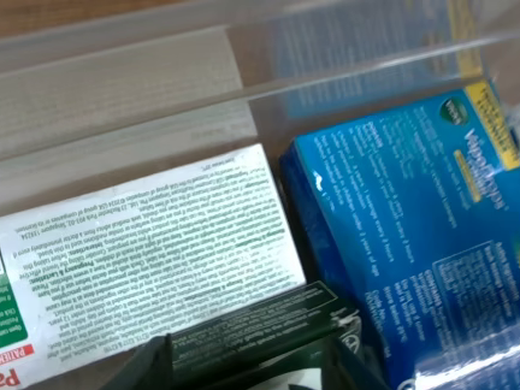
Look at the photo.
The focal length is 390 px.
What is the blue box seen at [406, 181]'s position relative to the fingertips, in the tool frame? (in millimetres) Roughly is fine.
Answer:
Right: 53 millimeters, up: 26 millimeters and forward: 52 millimeters
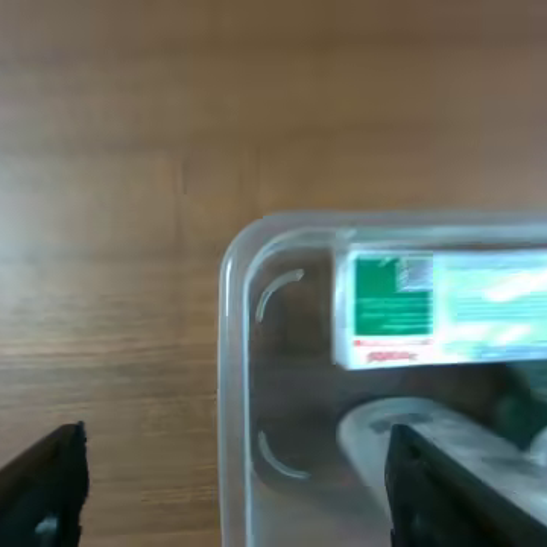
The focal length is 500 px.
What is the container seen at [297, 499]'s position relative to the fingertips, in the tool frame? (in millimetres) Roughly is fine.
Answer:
Right: 27 millimeters, down: 118 millimeters and forward: 85 millimeters
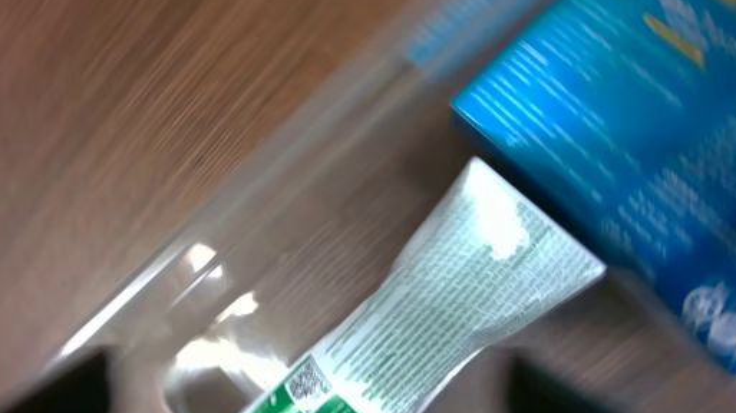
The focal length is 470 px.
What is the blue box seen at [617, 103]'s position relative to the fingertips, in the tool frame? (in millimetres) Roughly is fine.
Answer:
Right: 88 millimeters, up: 40 millimeters and forward: 60 millimeters
